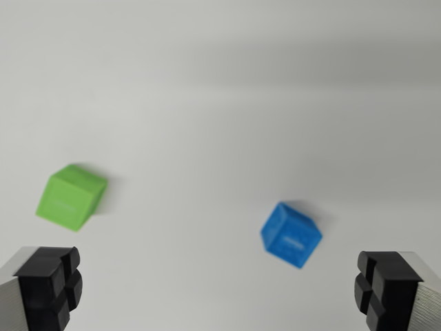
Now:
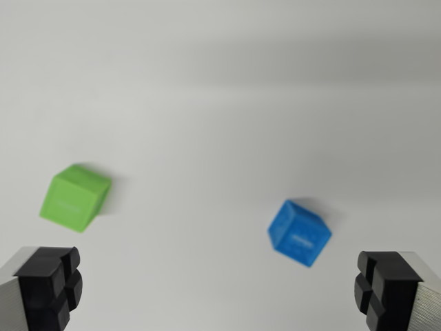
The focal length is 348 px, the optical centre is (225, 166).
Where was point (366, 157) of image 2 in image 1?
[357, 162]
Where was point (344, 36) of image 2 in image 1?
[337, 43]
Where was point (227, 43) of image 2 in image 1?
[222, 48]
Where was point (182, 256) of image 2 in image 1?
[176, 256]
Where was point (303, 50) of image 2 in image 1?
[297, 56]
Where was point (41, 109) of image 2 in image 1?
[39, 109]
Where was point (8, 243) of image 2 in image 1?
[4, 240]
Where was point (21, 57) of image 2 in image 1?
[20, 58]
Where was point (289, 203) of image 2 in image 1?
[281, 205]
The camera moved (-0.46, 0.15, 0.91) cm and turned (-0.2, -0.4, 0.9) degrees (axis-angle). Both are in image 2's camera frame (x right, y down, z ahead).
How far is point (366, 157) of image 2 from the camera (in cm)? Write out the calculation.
In image 1: (357, 162)
Lens distortion: small
With the camera's turn undone = (357, 162) rotated by (0.2, 0.4, -0.9) degrees = (360, 159)
Shift in x = 360 − 366 = -6 px, too small to triangulate
Depth ≈ 45.4 cm
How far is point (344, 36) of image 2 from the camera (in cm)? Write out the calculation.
In image 1: (337, 43)
Lens distortion: small
With the camera's turn undone = (337, 43) rotated by (0.2, 0.4, -0.9) degrees = (338, 40)
Shift in x = 338 − 344 = -6 px, too small to triangulate
Depth ≈ 41.5 cm
